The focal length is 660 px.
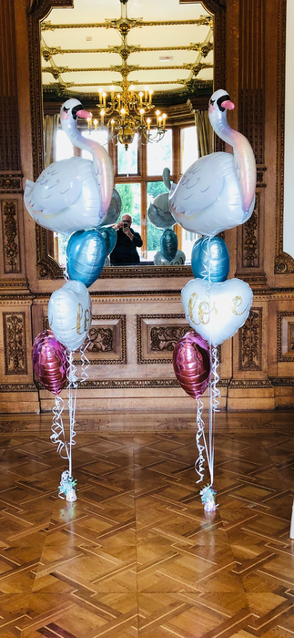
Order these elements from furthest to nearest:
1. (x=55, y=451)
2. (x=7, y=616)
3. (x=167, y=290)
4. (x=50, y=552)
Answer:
(x=167, y=290), (x=55, y=451), (x=50, y=552), (x=7, y=616)

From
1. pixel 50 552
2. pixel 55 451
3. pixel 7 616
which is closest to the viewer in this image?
pixel 7 616

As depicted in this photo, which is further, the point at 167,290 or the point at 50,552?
the point at 167,290

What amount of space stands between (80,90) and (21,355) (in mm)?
1979

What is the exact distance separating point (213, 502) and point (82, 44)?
3.26 m

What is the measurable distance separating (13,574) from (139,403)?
8.08 feet

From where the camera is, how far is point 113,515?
3223 mm

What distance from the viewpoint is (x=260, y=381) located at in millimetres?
5059

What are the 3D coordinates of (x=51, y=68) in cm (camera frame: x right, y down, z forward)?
(-69, -180, 477)

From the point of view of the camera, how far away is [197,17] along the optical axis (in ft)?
15.6

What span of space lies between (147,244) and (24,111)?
1326 mm

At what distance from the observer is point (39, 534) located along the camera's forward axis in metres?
3.04

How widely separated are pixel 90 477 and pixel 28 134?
257cm

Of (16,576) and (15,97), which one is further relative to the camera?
(15,97)

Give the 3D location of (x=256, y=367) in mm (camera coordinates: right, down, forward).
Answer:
(833, 371, 5055)

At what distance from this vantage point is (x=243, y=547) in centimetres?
288

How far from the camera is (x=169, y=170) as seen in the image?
4820mm

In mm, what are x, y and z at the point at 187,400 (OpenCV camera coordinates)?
(306, 623, 5066)

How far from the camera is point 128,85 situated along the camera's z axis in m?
4.77

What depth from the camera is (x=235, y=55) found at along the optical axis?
15.8ft

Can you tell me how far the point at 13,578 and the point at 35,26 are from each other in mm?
3784

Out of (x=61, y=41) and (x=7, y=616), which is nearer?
(x=7, y=616)

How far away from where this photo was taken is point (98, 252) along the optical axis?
128 inches
